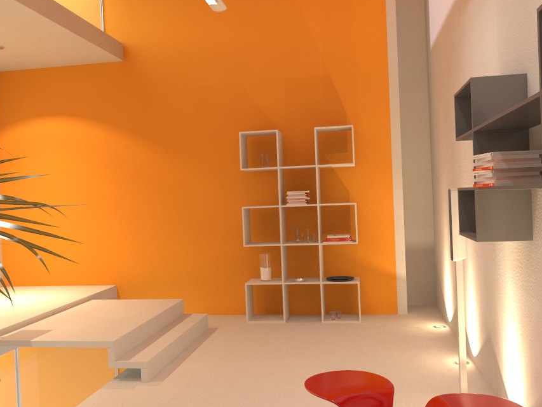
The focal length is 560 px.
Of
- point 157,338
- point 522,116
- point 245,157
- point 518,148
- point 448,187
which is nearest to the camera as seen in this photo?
point 522,116

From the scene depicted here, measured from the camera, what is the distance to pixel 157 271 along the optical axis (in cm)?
647

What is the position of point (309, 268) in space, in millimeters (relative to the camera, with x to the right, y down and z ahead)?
(424, 707, 6195)

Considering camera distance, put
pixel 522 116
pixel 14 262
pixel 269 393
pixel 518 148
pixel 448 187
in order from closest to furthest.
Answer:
pixel 522 116 < pixel 518 148 < pixel 269 393 < pixel 448 187 < pixel 14 262

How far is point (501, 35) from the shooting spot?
3102 millimetres

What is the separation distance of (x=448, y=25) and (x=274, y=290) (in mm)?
3223

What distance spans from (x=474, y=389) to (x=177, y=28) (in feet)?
15.7

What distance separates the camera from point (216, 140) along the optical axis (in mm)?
6332

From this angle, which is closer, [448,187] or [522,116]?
[522,116]

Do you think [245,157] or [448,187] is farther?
[245,157]

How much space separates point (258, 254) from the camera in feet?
20.6

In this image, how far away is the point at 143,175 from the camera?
6474 mm

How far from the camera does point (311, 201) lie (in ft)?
20.3

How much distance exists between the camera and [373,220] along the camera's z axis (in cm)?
608

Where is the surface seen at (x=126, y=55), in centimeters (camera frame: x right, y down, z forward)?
(-168, -172, 648)

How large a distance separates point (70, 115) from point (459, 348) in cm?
506

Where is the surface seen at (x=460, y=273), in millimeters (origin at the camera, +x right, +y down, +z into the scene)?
(1180, 432, 3531)

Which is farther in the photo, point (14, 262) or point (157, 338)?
point (14, 262)

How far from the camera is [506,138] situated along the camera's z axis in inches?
106

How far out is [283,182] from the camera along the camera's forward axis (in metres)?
6.15

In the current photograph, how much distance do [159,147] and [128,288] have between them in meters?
1.67

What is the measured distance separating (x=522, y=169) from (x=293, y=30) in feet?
14.0

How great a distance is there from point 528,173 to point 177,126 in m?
4.63
